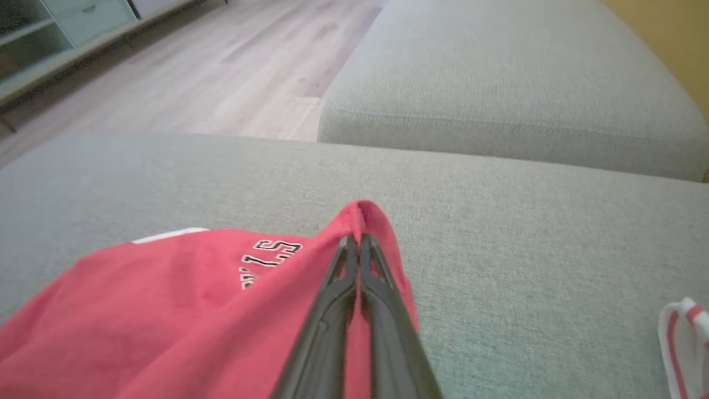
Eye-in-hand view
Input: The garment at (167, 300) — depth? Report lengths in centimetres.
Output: 14.1
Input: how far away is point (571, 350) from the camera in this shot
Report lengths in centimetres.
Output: 14.5
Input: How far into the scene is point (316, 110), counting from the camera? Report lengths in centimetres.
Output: 103.3
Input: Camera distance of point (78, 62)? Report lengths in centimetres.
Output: 166.0
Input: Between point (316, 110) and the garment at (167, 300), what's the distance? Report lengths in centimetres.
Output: 100.8
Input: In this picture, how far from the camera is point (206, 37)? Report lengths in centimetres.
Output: 173.6
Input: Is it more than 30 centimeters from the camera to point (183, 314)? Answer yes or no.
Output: No.
